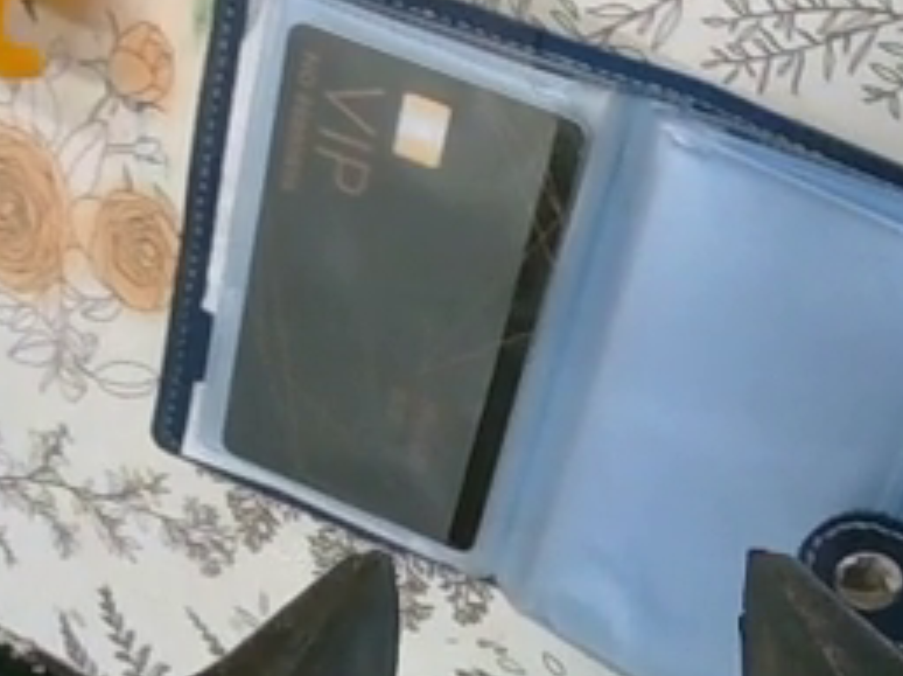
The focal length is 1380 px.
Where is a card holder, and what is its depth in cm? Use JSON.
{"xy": [761, 285], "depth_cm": 21.2}
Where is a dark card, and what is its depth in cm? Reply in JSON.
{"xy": [418, 190], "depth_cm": 22.8}
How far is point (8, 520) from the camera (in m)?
0.345
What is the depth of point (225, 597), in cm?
31.1
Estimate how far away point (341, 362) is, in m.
0.249
